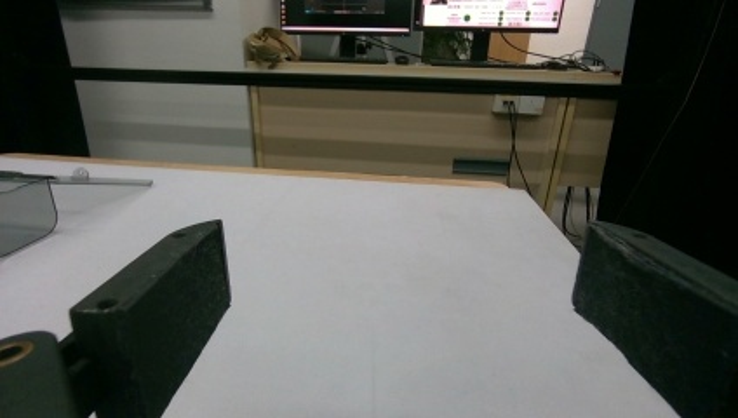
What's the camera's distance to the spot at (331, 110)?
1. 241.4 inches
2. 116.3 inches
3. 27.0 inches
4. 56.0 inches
4. 56.0 inches
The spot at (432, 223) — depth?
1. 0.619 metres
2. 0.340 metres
2. 0.340 metres
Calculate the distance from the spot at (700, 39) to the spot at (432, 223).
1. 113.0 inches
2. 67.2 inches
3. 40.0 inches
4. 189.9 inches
3. 40.0 inches
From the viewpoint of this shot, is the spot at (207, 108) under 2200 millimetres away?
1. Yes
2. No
1. Yes
